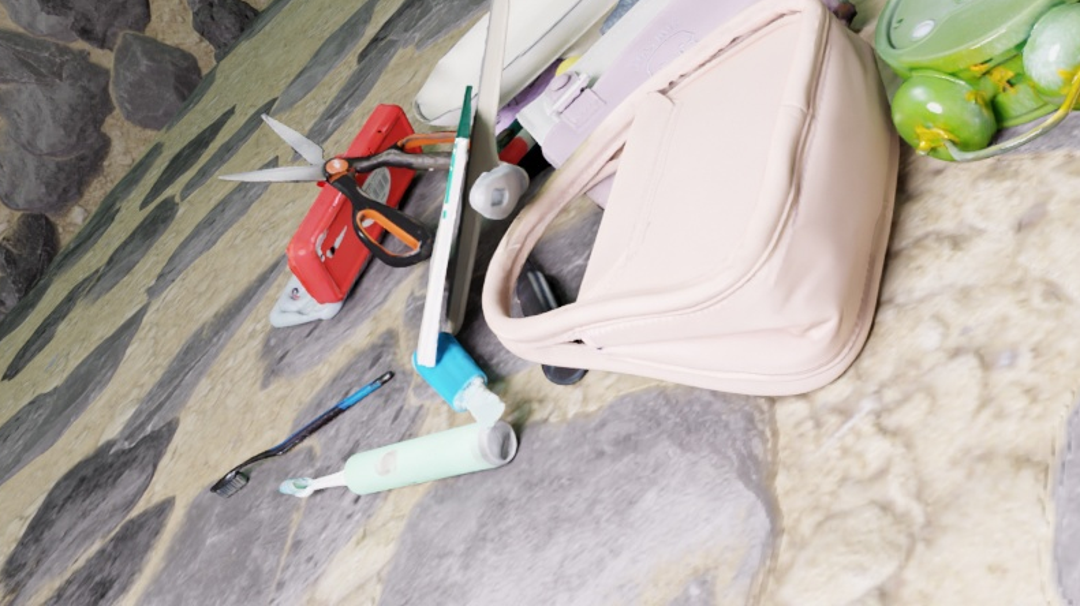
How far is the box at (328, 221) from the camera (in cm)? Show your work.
Edge pixels: (399, 106), (277, 328)
True size ≈ 23.1 cm
Size in pixels = sqrt((399 - 277)^2 + (328 - 106)^2) = 253 px
Focal length ≈ 1250 px
Distance from the camera = focal length * true size / size in pixels = 1250 * 23.1 / 253 = 114.1 cm
